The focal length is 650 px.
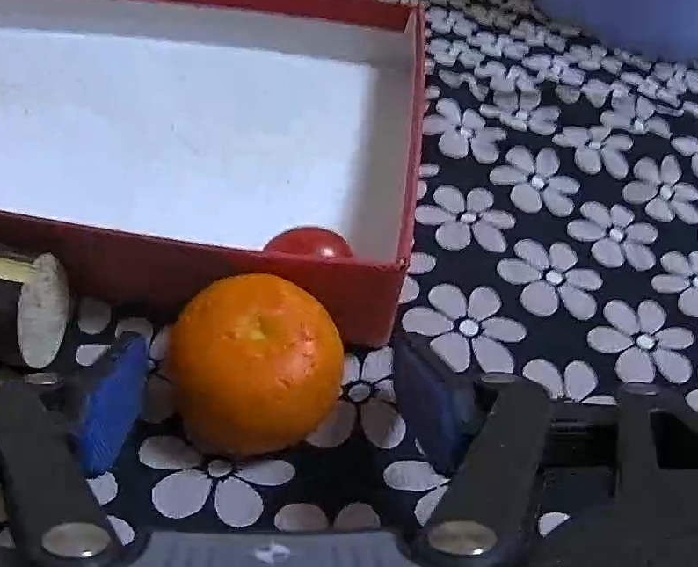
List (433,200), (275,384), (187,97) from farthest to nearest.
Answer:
(187,97) > (433,200) > (275,384)

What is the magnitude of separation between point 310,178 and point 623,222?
4.86 inches

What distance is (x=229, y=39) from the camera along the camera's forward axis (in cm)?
31.4

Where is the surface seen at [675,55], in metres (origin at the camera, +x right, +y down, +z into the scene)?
(0.225, -0.144, 0.387)

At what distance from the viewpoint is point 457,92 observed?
30.2cm

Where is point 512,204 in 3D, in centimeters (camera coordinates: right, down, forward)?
(6.2, -2.9, 24.3)

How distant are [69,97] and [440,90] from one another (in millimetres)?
174

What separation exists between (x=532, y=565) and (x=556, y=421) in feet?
0.124

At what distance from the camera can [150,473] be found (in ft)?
0.483

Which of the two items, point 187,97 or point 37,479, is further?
point 187,97

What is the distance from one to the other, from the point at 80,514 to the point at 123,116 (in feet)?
0.772

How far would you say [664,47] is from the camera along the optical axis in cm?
38.4

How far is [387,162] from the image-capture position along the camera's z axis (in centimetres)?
24.9

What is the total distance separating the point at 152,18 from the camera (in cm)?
31.1

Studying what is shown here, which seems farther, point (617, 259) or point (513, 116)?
point (513, 116)

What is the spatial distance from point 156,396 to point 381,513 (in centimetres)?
6.6

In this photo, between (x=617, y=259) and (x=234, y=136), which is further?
(x=234, y=136)

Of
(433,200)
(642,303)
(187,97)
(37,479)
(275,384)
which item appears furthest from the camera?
(187,97)

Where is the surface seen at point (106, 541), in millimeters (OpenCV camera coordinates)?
(-23, 26, 58)

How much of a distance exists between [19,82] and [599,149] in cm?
27.5

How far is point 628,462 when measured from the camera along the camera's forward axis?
0.072 meters

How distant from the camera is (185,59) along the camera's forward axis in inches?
11.95

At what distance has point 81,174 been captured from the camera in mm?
231
